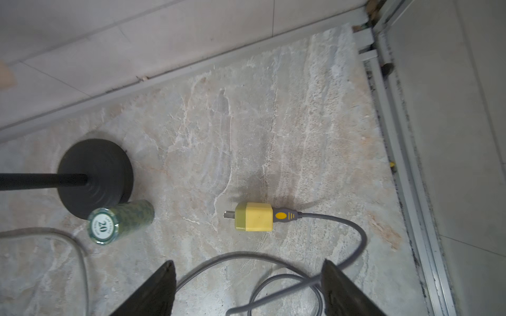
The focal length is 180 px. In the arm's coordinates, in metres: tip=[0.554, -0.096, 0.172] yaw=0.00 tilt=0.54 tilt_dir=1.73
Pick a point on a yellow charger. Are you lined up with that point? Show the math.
Yellow charger: pixel (254, 217)
Spot straight below the gripper: (255, 221)
Offset right in the image ≈ 0.000 m
Offset up in the image ≈ 0.004 m
Image right, in the arm's axes = (cos(yaw), sin(yaw)) = (cos(0.00), sin(0.00)) = (1.000, 0.000)
Image up, in the arm's axes = (-sin(yaw), cos(yaw)) = (0.000, 1.000)
Move = offset right × image right + offset up × image up = 0.000 × (1.000, 0.000) + 0.004 × (0.000, 1.000) = (0.000, 0.004) m
New position = tip + move = (0.554, -0.096) + (0.000, 0.004) = (0.554, -0.092) m
Length of the move = √(0.000² + 0.004²) = 0.004 m
Lined up (within 0.02 m)? 0.004 < 0.02, so yes
